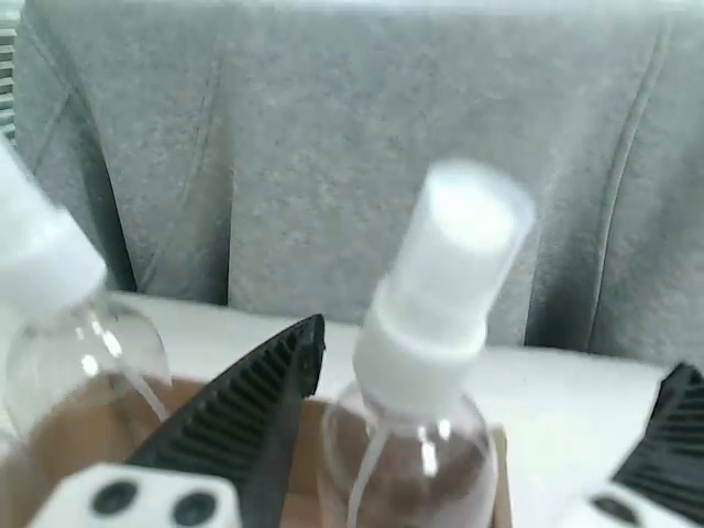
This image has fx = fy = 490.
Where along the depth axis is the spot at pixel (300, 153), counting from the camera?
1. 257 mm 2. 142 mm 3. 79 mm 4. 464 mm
1
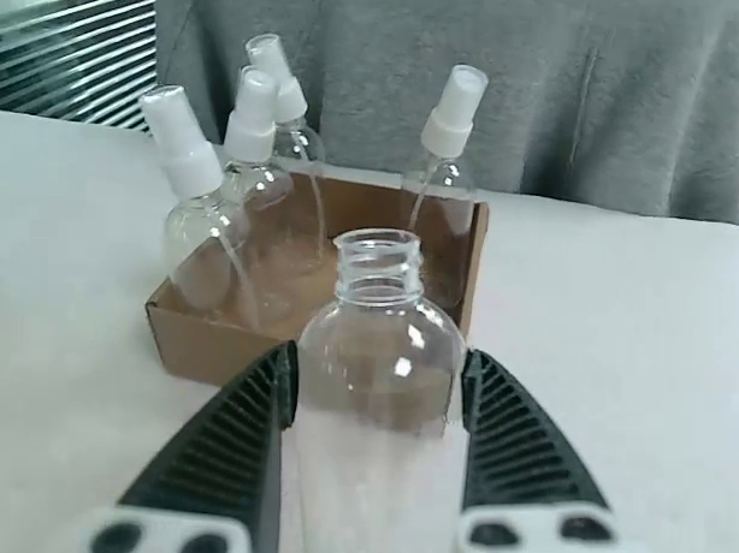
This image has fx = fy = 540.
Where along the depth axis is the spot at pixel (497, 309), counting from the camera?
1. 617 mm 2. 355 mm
2
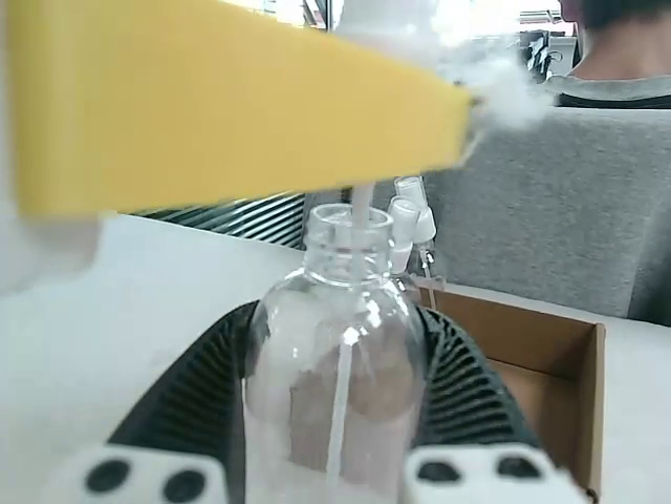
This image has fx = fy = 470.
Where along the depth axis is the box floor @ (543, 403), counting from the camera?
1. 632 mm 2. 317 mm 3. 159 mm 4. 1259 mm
2
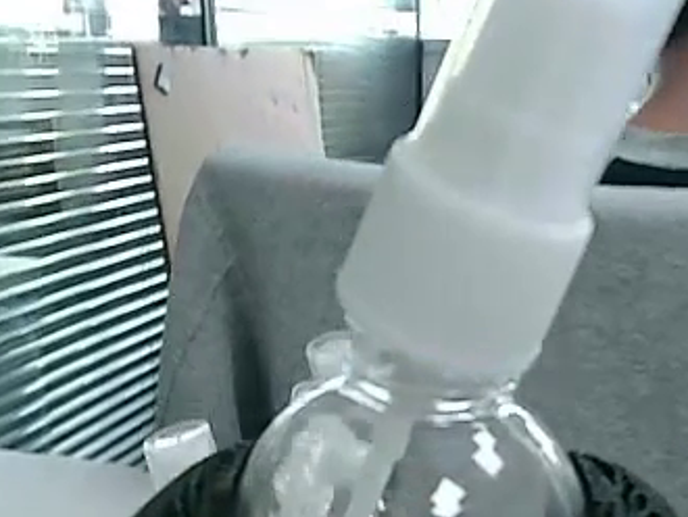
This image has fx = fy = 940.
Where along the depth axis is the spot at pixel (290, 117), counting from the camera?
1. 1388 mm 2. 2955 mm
1
